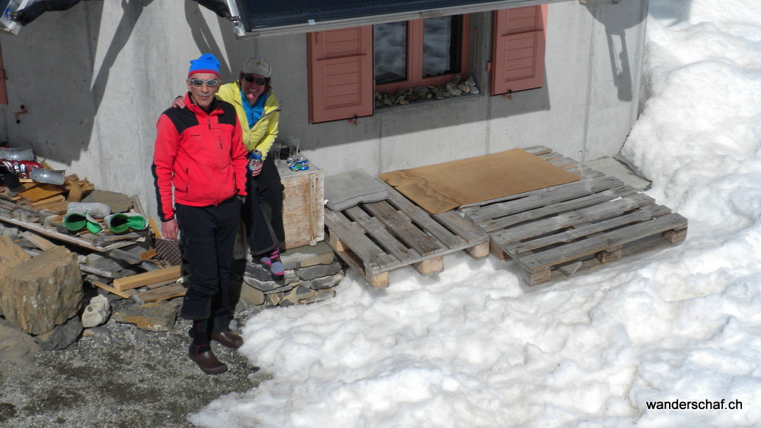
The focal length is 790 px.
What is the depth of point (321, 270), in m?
6.832
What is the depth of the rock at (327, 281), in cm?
686.7
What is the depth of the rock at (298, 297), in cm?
677.0
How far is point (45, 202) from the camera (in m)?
7.043
